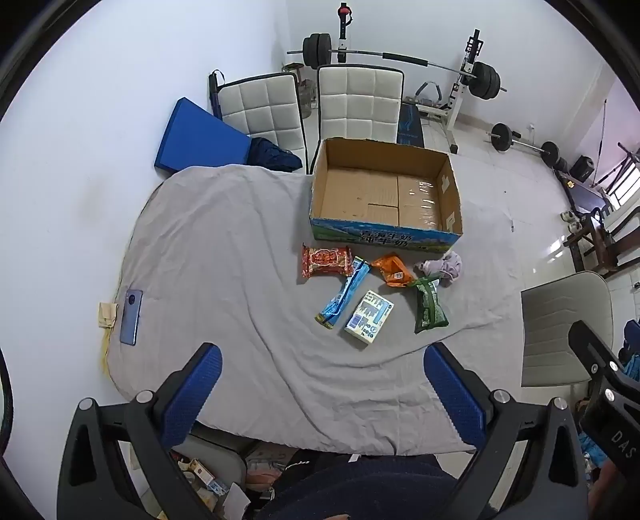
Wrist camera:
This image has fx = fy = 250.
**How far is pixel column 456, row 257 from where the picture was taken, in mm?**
502 mm

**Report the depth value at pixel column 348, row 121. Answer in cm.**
102 cm

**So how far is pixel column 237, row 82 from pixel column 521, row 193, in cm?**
215 cm

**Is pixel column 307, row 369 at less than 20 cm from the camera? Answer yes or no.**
no

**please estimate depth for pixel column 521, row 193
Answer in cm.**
147 cm

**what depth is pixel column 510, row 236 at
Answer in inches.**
22 in

